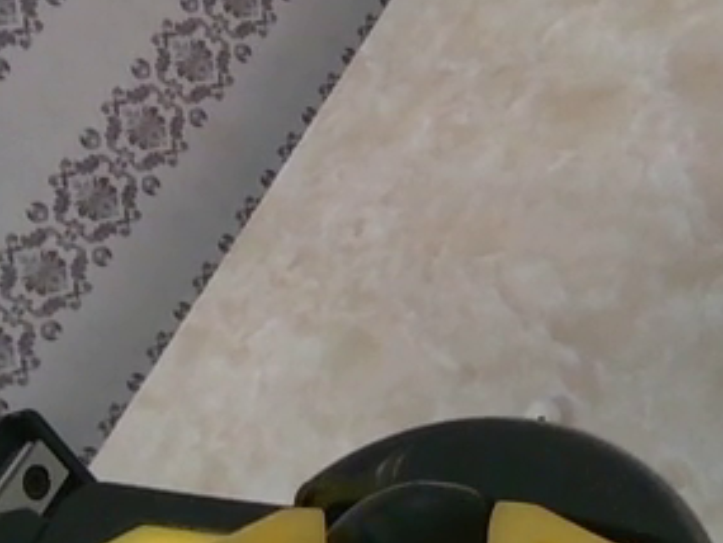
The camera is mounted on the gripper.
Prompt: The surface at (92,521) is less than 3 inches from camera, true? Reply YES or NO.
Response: NO.

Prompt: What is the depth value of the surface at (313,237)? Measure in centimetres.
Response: Approx. 62.9 centimetres.

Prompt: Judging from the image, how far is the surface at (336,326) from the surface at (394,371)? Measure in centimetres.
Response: Approx. 6.2 centimetres.

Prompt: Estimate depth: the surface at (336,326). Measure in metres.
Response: Approx. 0.573 metres.

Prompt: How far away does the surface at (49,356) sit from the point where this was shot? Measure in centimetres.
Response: Approx. 69.0 centimetres.

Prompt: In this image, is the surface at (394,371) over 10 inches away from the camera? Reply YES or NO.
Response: YES.

